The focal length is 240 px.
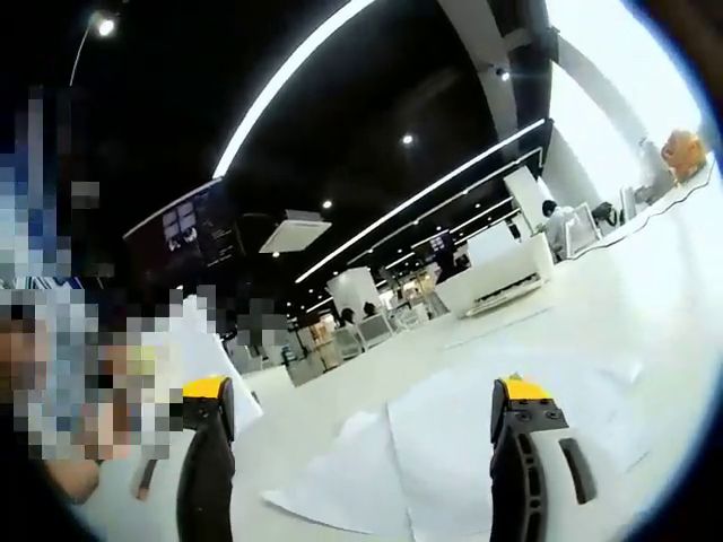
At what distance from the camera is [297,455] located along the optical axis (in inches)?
8.71

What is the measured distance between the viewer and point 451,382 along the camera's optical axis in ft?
0.967

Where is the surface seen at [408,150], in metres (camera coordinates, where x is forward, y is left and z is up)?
(3.090, -0.680, 1.810)

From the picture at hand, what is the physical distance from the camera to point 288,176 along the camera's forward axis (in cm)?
280.8

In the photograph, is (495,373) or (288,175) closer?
(495,373)

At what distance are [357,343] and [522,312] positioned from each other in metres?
3.290

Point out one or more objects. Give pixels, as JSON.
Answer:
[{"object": "white tabletop", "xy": [633, 316]}]

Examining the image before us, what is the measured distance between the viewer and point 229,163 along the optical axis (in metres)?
1.738

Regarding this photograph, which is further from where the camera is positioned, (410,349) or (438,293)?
(438,293)

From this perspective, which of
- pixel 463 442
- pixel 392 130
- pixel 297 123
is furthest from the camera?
pixel 392 130

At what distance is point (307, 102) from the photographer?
6.113 ft

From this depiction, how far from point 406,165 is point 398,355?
11.193 ft

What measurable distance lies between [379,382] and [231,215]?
2.541 ft

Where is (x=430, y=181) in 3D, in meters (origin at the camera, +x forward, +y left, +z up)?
(4.015, -1.274, 1.722)

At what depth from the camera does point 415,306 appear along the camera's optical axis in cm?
394.3

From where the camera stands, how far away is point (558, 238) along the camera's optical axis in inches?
80.04

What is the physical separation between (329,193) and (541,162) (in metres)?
5.352

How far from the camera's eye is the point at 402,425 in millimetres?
230
